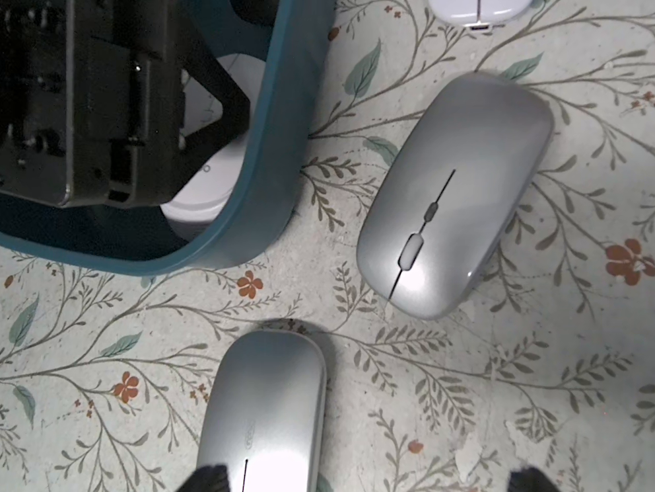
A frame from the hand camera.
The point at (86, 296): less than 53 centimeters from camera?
yes

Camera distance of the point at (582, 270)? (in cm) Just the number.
18.4

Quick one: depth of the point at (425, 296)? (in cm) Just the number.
18.9

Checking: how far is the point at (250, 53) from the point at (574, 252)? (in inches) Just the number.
8.0

